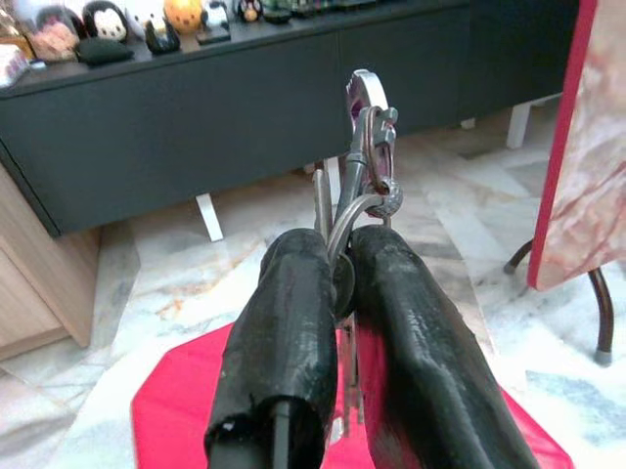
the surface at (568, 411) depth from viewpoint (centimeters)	70.0
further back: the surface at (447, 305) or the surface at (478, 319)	surface at (478, 319)
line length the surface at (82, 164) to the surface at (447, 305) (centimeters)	97.8
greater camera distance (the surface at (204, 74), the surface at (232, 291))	surface at (232, 291)
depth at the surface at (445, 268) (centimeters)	100.2
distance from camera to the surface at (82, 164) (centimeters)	87.5
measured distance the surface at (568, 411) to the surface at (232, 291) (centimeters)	76.6
